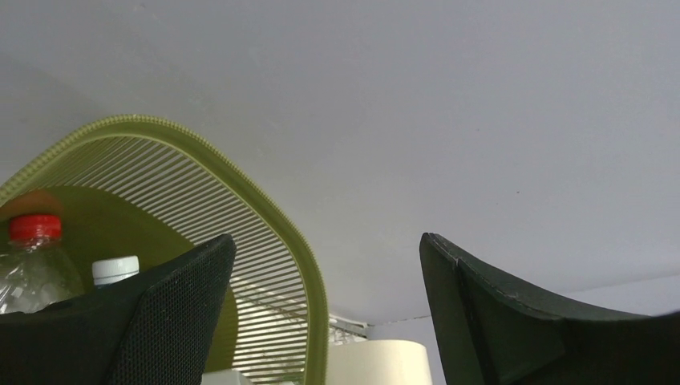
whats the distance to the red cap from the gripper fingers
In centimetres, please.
I'd put it at 27.6 cm.

